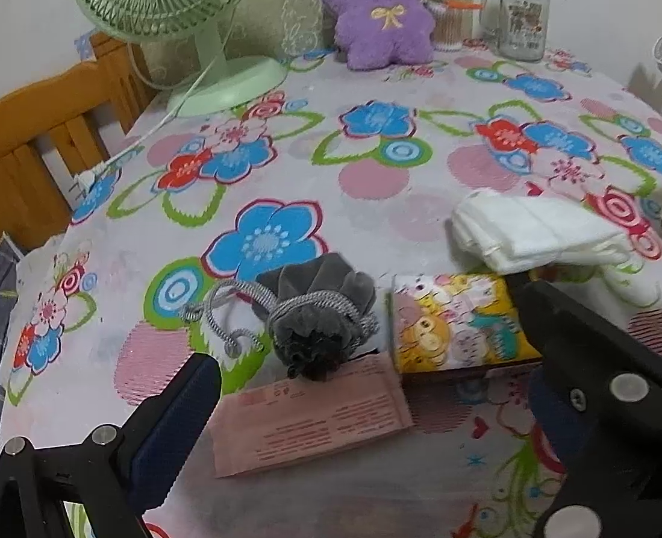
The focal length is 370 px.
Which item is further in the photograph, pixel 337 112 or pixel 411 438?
pixel 337 112

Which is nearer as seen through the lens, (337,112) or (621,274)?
(621,274)

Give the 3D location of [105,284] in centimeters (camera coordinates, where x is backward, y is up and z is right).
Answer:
(-23.9, -1.3, -16.8)

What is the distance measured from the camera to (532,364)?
5.69 inches

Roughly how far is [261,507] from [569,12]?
32.44 inches

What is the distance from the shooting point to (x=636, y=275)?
0.576 ft

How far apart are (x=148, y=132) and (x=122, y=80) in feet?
0.61

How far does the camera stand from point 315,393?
0.521ft

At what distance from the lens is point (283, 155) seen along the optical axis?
1.026 ft

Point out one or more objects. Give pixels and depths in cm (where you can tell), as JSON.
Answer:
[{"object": "pink packet", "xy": [306, 418], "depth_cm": 15.3}, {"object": "folded white cloth", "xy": [536, 234], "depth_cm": 15.6}, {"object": "grey drawstring pouch", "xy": [316, 312], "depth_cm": 15.7}, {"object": "yellow cartoon tissue pack", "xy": [457, 329], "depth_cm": 15.2}, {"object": "wooden chair", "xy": [17, 166]}, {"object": "purple plush", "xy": [380, 3], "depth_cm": 38.1}]

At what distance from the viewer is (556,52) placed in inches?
18.08

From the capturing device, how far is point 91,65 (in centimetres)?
44.0

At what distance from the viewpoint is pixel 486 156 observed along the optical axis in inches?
10.74

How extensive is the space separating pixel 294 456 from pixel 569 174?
0.28 metres

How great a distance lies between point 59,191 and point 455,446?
0.83 m

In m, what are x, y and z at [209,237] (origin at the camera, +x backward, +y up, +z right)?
(-0.254, 0.021, -0.086)

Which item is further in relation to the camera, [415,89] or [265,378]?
[415,89]

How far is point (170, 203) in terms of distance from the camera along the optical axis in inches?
11.36
